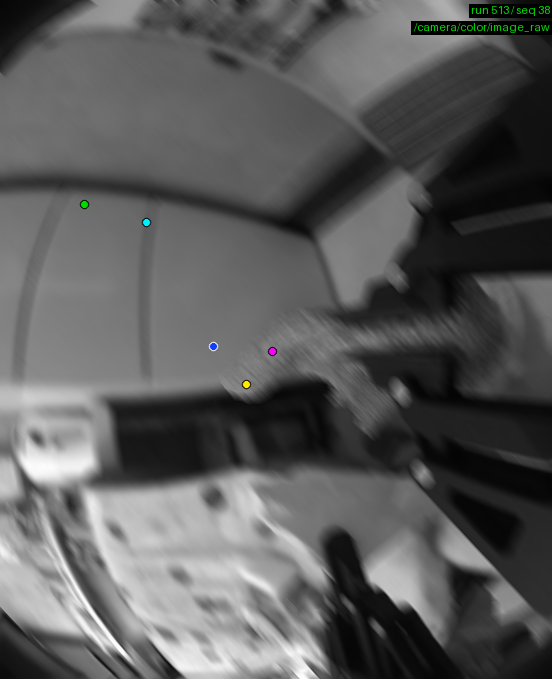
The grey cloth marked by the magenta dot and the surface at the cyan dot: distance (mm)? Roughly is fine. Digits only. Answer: 596
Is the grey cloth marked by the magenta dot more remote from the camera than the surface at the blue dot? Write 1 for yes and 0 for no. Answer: 0
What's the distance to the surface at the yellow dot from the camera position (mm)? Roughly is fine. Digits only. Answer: 181
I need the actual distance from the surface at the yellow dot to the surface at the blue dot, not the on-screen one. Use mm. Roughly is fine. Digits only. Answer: 379
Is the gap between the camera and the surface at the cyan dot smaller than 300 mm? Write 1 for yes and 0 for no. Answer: 0
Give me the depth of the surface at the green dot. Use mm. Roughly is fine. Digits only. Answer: 434
